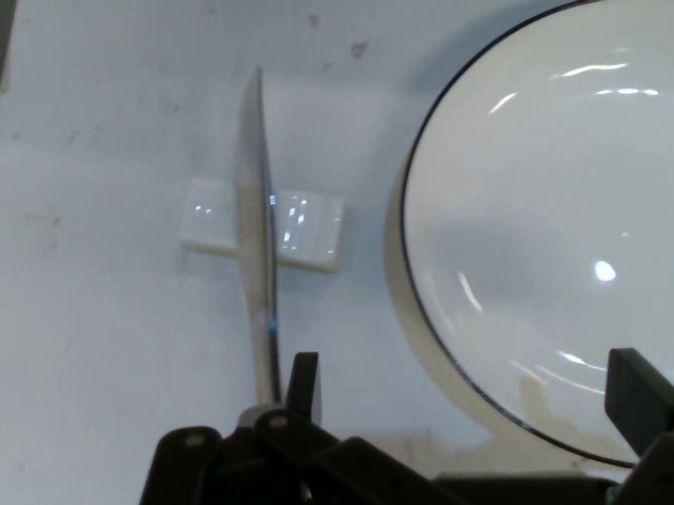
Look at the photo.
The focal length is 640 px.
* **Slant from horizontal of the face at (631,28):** 35 degrees
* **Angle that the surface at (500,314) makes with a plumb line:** 80 degrees
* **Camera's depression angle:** 75 degrees
